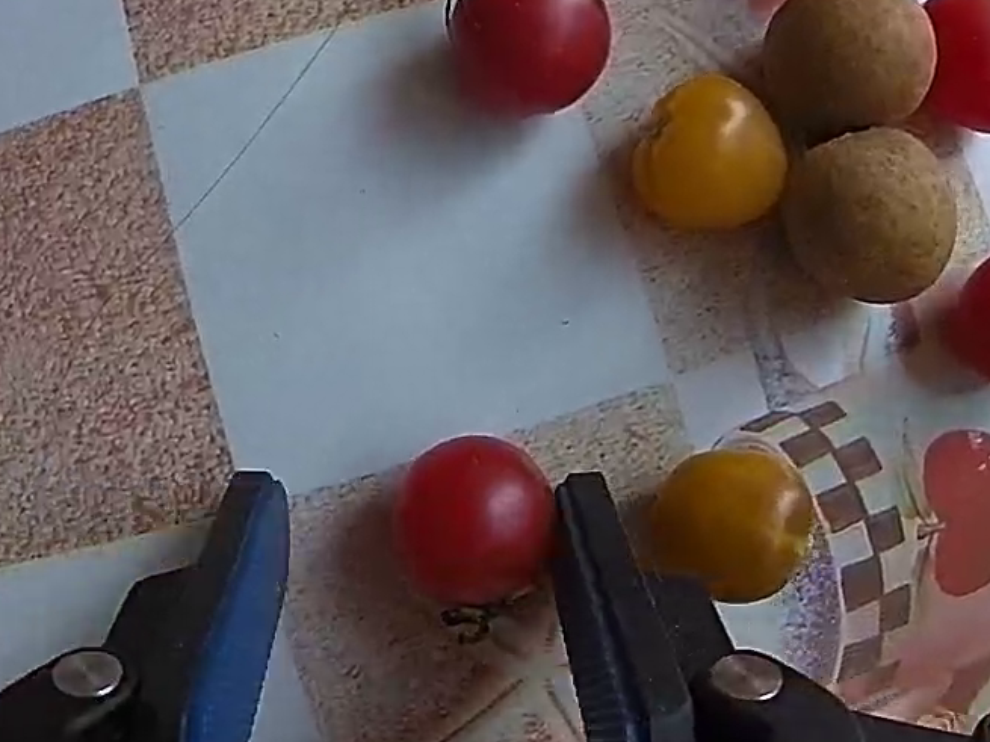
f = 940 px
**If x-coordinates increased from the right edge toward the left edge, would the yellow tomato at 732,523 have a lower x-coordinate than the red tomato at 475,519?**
yes

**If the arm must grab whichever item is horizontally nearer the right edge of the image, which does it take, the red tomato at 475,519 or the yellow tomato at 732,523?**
the yellow tomato

